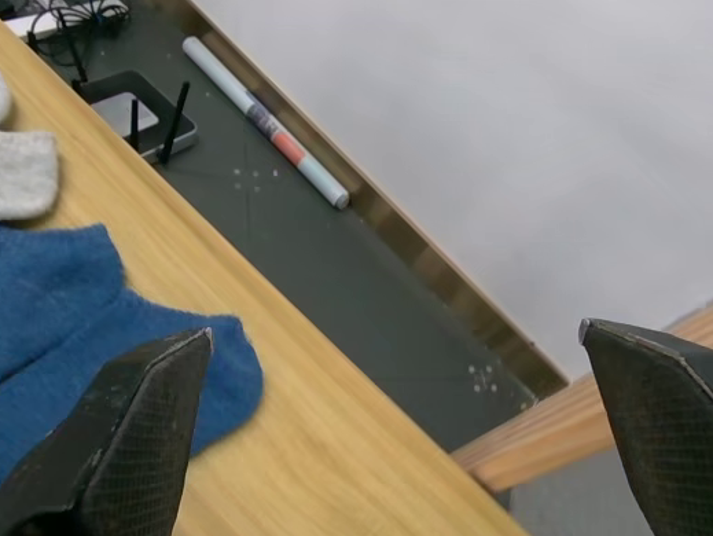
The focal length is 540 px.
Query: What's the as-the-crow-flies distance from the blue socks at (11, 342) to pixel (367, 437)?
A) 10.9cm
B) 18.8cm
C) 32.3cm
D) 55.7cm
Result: B) 18.8cm
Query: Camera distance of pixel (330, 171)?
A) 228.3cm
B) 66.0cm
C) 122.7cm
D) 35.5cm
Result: C) 122.7cm
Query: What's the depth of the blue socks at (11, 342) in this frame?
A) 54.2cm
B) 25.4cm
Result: B) 25.4cm
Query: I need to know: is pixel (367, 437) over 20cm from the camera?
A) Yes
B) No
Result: A) Yes
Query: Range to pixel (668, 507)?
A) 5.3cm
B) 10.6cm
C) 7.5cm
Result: C) 7.5cm
